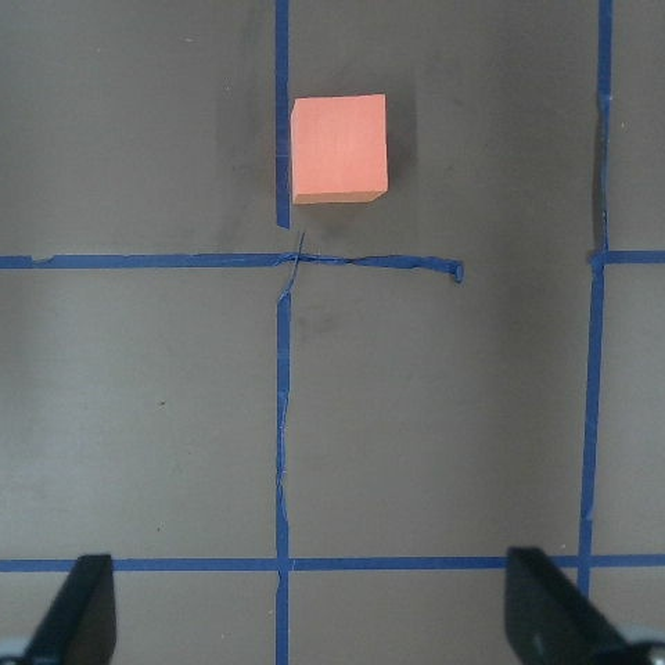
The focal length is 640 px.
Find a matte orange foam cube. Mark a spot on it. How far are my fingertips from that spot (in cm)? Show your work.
Where the fingertips would meet: pixel (305, 566), depth: about 16.0 cm
Matte orange foam cube: pixel (340, 132), depth: about 41.5 cm
Forward = object depth - fingertip depth = 41.5 - 16.0 = 25.5 cm
Right of the fingertips: about 4.2 cm
Down from the fingertips: about -18.9 cm
Distance = sqrt(forward^2 + right^2 + down^2) = sqrt(25.5^2 + 4.2^2 + (-18.9)^2) = 32.0 cm
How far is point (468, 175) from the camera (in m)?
0.476
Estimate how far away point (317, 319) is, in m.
0.486
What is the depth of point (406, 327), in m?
0.487
